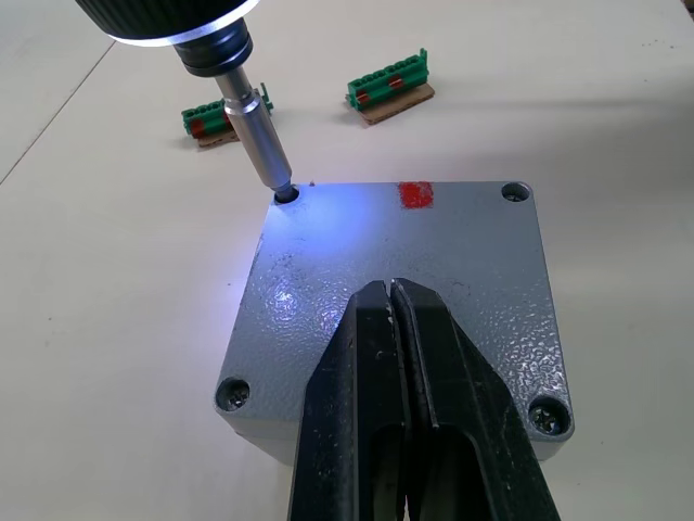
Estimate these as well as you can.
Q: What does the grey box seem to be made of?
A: Painted metal
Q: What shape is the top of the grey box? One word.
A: Square
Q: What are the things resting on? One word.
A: Table
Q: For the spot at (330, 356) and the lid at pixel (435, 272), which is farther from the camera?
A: The lid at pixel (435, 272)
